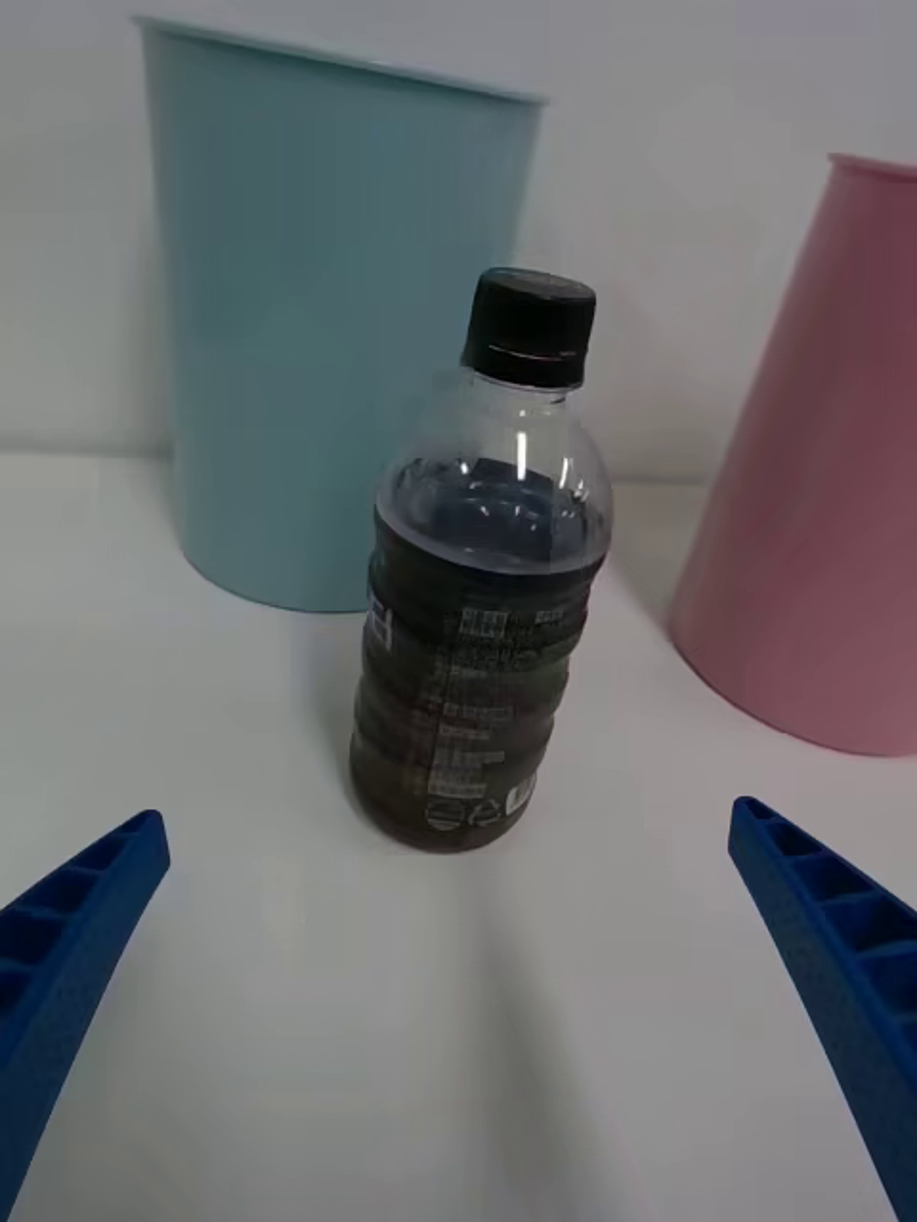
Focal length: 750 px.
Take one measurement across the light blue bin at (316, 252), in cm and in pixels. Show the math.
Physical size ≈ 22.1 cm
Opposite edges: (234, 591), (342, 61)
Size in pixels = √((342 − 234)² + (591 − 61)²) = 541 px
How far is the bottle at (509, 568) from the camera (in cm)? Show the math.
Physical size ≈ 6.2 cm
Opposite edges: (377, 528), (589, 592)
Size in pixels = √((589 − 377)² + (592 − 528)²) = 221 px
Distance = focal length × physical size / size in pixels = 750 × 6.2 / 221 = 21.0 cm
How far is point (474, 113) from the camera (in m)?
0.254
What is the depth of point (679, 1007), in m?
0.220
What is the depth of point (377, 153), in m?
0.251
